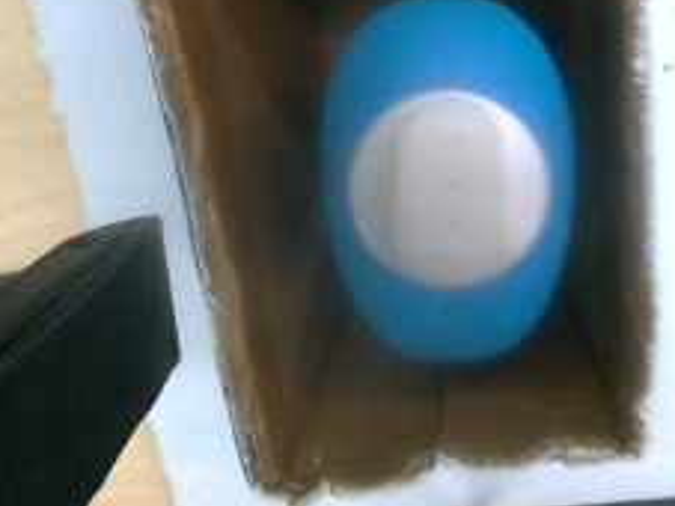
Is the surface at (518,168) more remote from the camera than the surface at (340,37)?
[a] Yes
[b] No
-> [b] No
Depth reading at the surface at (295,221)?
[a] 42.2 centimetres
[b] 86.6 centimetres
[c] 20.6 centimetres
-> [c] 20.6 centimetres
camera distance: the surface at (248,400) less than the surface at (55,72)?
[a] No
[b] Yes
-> [b] Yes
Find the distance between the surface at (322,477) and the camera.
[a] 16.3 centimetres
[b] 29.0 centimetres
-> [a] 16.3 centimetres
